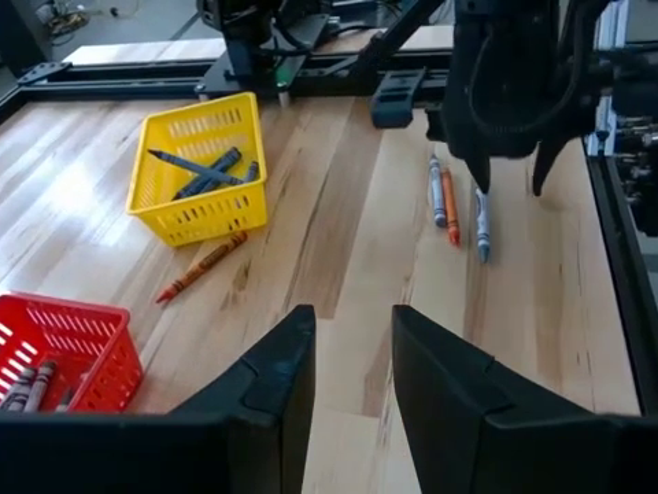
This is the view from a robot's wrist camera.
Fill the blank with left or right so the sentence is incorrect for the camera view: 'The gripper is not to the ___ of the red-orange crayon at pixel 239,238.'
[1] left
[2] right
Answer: 2
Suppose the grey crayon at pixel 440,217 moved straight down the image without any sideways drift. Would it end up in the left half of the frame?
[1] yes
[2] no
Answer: 2
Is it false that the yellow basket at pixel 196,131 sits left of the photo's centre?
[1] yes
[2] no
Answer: 2
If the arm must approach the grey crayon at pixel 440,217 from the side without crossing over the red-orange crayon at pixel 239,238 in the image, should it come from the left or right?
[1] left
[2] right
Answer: 2
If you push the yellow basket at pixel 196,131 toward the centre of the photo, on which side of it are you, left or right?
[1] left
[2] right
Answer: 1
